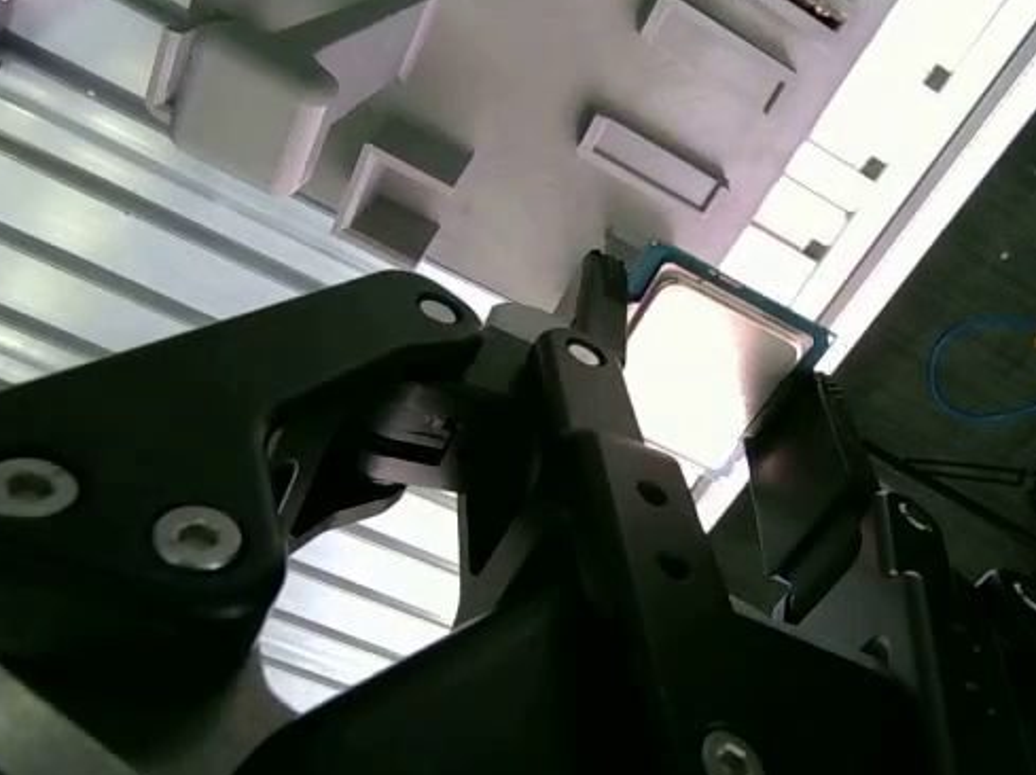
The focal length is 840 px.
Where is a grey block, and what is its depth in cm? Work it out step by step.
Pixel: (674, 28)
Opposite edges: (648, 11), (779, 93)
Span in pixels = √((779 - 648)² + (93 - 11)²) = 155 px
Real span ≈ 5.5 cm
Depth = focal length × real span / span in pixels = 840 × 5.5 / 155 = 29.8 cm
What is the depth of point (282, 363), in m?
0.087
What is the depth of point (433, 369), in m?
0.103
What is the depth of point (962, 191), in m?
0.338
